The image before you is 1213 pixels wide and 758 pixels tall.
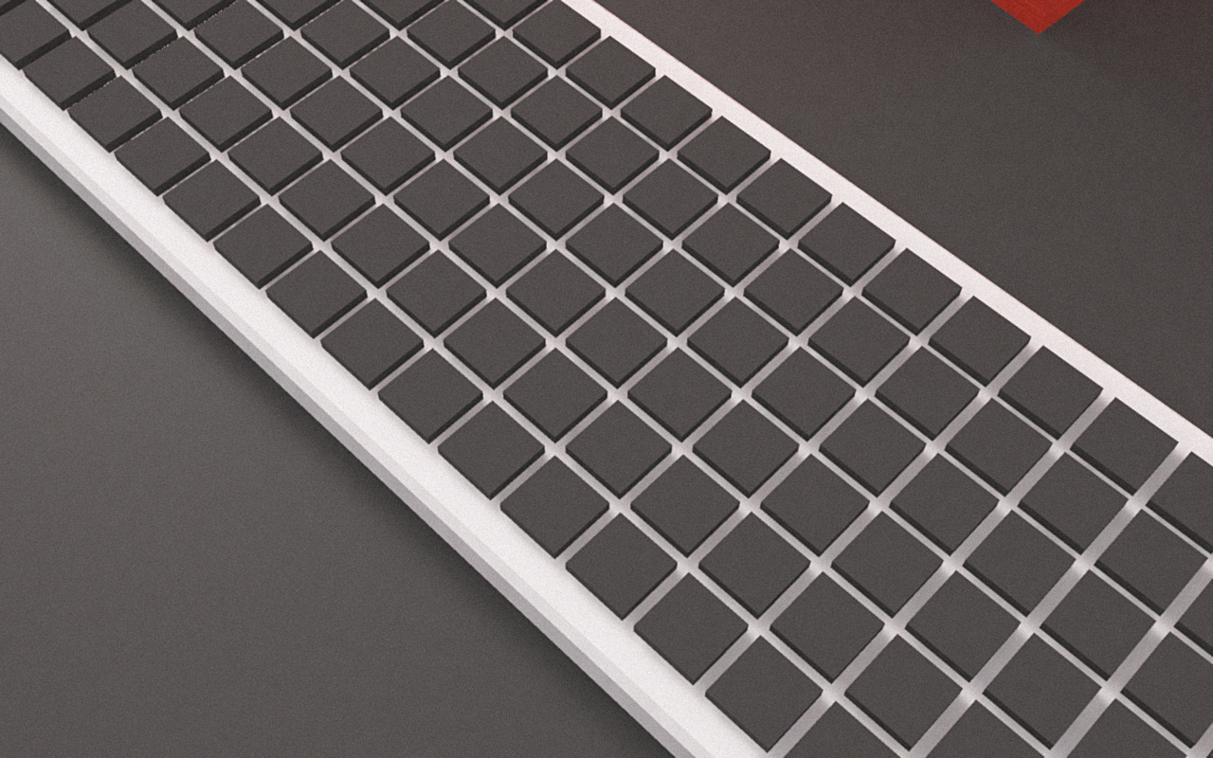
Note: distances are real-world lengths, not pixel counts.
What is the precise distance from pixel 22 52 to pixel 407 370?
0.138 m

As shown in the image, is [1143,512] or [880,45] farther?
[880,45]

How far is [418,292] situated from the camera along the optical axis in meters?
0.326

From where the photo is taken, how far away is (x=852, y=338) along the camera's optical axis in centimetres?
32.1

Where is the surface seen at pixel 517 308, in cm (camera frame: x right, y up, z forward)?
(-2.0, 1.6, 32.8)

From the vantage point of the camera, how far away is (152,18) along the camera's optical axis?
1.211 ft

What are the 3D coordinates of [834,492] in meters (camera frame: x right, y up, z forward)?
(0.047, -0.023, 0.301)

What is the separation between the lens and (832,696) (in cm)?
28.1

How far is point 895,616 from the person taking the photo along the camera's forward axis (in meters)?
0.290

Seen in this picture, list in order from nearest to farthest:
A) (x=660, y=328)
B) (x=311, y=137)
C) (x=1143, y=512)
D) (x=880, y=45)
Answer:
(x=1143, y=512)
(x=660, y=328)
(x=311, y=137)
(x=880, y=45)

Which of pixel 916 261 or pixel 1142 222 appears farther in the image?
pixel 1142 222

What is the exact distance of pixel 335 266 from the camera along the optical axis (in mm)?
329

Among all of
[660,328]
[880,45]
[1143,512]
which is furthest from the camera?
[880,45]

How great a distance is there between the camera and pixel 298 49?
364 millimetres

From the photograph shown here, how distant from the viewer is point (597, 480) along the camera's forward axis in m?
0.305

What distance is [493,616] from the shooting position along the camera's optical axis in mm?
304

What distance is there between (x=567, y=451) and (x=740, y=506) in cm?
3.8

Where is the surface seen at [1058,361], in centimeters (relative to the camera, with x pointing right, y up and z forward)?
(9.9, 0.4, 31.8)

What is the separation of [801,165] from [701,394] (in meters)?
0.072

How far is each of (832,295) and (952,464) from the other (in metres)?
0.048

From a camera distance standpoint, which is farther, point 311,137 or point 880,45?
point 880,45

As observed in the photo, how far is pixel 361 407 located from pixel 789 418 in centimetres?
9.2

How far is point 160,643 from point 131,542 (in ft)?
0.082
